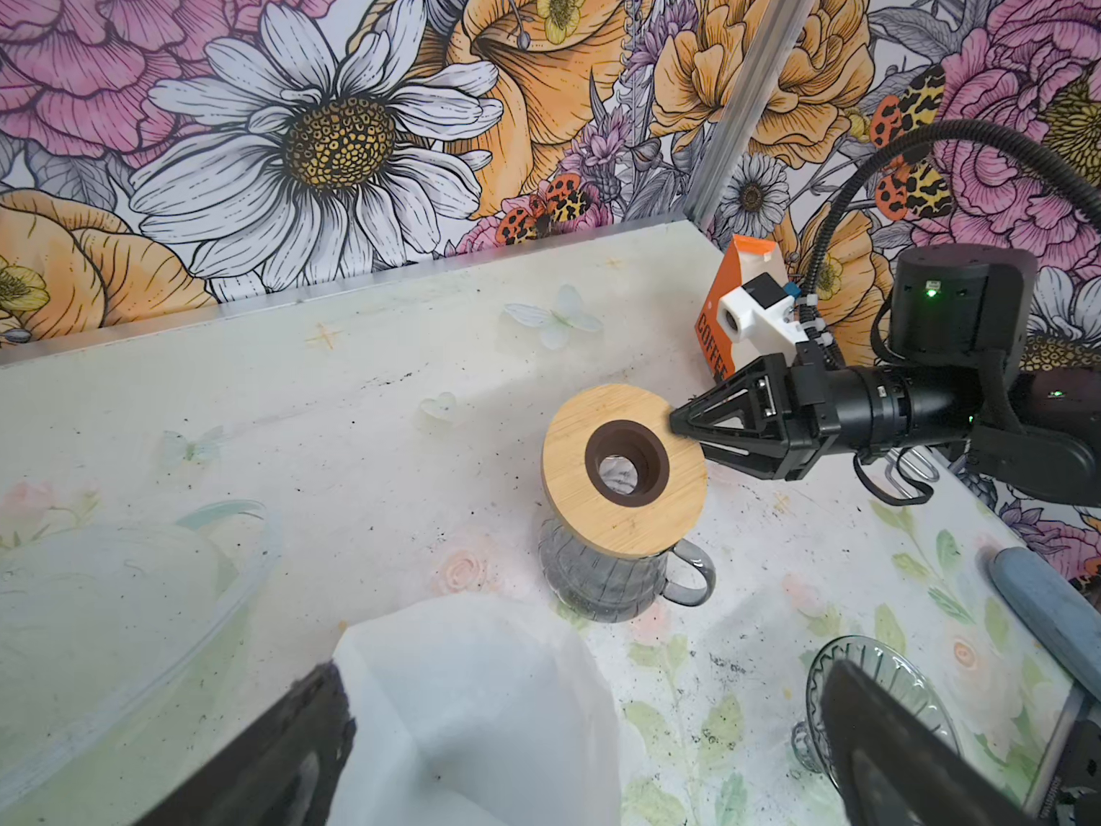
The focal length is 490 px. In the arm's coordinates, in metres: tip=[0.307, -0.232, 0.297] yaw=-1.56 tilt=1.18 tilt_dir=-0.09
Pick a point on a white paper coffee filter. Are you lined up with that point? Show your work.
White paper coffee filter: at (481, 720)
Going straight down, the gripper lands at: (503, 779)
Error right in the image: about -0.011 m
Error up in the image: about 0.021 m
Image right, in the arm's axes = (cos(yaw), sin(yaw)) = (cos(-1.56), sin(-1.56)) = (0.011, -1.000)
Image up, in the arm's axes = (-sin(yaw), cos(yaw)) = (1.000, 0.011)
Move = error right * image right + error up * image up = -0.011 * (0.011, -1.000) + 0.021 * (1.000, 0.011) = (0.021, 0.011) m
Goal = tip + move = (0.307, -0.232) + (0.021, 0.011) = (0.328, -0.221) m
Distance to move = sqrt(0.021^2 + 0.011^2) = 0.024 m
Lined up (within 0.02 m)? 0.024 >= 0.02, so no
